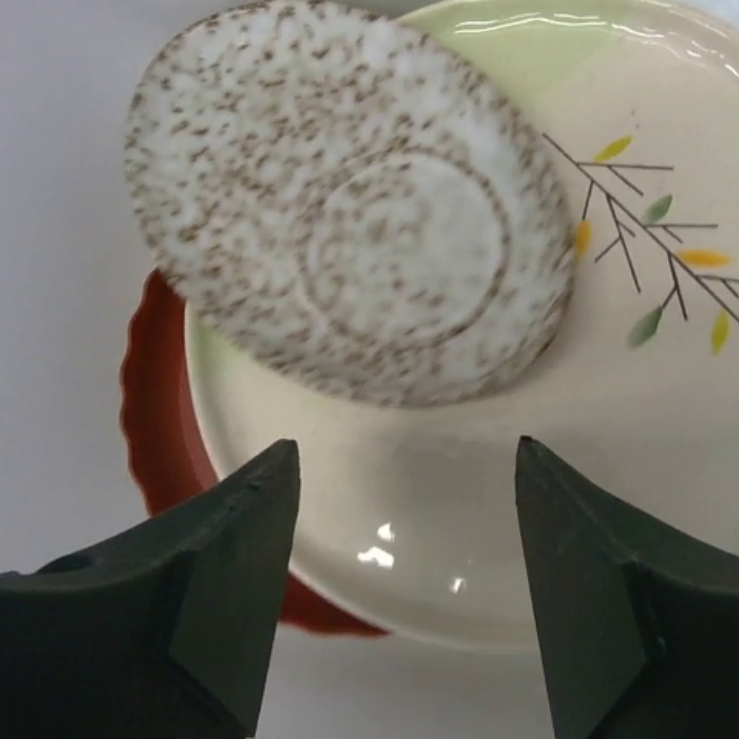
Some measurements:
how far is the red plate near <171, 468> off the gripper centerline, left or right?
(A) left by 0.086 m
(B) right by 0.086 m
A
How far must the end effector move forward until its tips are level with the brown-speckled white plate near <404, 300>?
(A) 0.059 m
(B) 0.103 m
A
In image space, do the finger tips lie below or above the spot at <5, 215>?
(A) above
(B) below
B
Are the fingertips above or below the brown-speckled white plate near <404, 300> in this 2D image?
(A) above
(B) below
B
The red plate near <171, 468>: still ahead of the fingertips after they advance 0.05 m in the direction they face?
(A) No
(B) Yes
A
